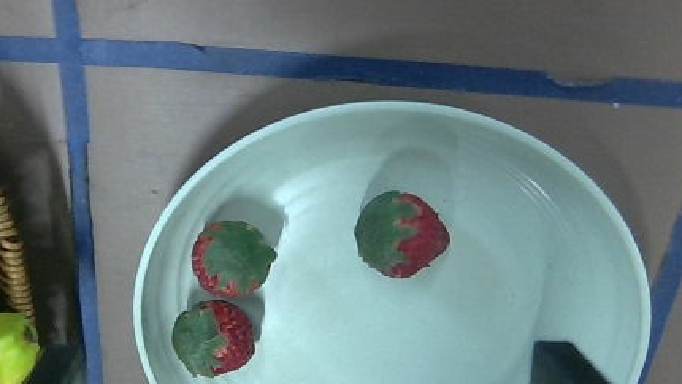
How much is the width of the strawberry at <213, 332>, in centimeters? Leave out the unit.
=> 3.2
